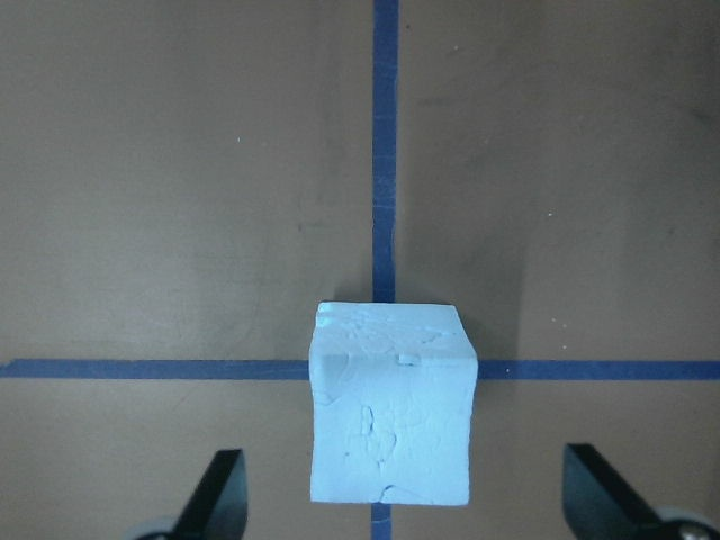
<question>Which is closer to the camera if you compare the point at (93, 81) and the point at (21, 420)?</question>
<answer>the point at (93, 81)</answer>
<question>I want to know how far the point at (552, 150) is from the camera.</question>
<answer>8.6 in</answer>
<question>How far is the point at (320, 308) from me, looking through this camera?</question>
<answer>8.9 in</answer>
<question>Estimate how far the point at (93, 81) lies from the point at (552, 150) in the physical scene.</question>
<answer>7.5 in</answer>
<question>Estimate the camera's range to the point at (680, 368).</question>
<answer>9.6 in</answer>
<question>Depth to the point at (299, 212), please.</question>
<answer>8.9 in</answer>
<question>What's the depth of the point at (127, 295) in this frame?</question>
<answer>9.3 in</answer>
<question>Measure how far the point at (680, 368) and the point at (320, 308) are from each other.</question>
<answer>6.7 in</answer>
